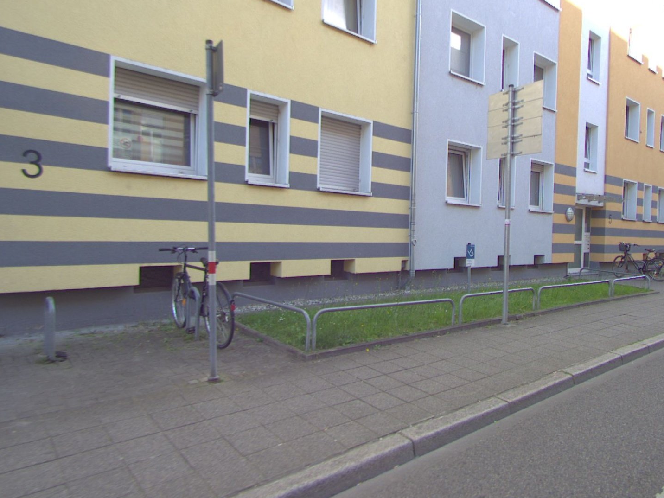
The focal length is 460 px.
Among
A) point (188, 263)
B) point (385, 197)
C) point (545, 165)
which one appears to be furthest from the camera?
point (545, 165)

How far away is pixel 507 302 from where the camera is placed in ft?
26.5

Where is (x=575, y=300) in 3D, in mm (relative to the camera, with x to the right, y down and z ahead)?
(4728, 962, 8715)

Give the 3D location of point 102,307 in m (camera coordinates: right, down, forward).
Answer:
(-2.89, 0.71, 6.02)

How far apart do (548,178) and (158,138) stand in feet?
34.8

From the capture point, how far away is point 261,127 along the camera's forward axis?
798 cm

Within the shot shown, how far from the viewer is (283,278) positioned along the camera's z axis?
25.2 ft

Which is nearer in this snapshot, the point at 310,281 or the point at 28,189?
the point at 28,189

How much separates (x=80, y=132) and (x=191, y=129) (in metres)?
1.55

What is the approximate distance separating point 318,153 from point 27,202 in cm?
417

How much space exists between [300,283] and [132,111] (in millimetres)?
3564

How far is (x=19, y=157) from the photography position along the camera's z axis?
206 inches

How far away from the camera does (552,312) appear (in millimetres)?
7807

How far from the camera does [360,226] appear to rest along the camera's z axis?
28.0 feet

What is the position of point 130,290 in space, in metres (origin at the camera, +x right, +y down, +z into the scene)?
(-2.63, 0.52, 6.21)

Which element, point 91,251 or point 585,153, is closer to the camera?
point 91,251

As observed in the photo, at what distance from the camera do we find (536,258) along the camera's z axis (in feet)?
40.1

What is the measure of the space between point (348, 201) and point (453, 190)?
12.5 feet

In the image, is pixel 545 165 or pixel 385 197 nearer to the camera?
pixel 385 197

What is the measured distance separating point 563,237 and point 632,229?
4935mm

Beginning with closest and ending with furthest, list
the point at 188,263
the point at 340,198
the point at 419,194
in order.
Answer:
the point at 188,263 → the point at 340,198 → the point at 419,194

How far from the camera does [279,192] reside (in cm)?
739

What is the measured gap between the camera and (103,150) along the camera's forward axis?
575 centimetres
